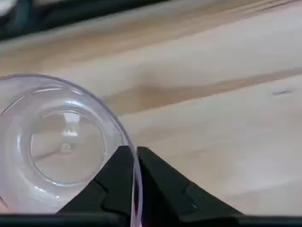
(1) Depth reading at the spot at x=263, y=72?
Solution: 26.5 cm.
(2) What distance is the spot at x=167, y=129 from the camera at?
Solution: 25.3 cm.
(3) Judging by depth only, is the spot at x=177, y=206 nearer to the viewer than the spot at x=267, y=109?
Solution: Yes.
(4) How far is the spot at x=250, y=23 from where the picture was taken?
Solution: 27.0 cm.
(5) Estimate, in the real 3D scene, the distance from the spot at x=86, y=88 to the spot at x=167, y=129.
Solution: 8.5 cm.
(6) depth of the spot at x=86, y=88
Solution: 25.4 cm.
